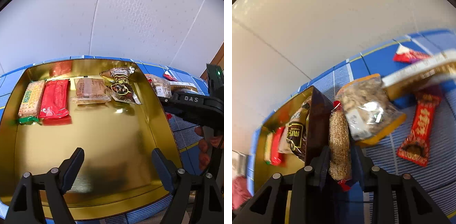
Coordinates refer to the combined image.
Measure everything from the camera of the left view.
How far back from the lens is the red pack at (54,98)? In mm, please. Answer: ~184mm.
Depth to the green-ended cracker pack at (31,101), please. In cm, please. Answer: ~16.6cm.
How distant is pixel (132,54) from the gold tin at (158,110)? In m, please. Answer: ~0.306m.
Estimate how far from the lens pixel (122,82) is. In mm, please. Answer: ~197mm.
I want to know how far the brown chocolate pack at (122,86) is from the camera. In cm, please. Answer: ~19.3cm.
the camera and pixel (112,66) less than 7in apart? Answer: No.
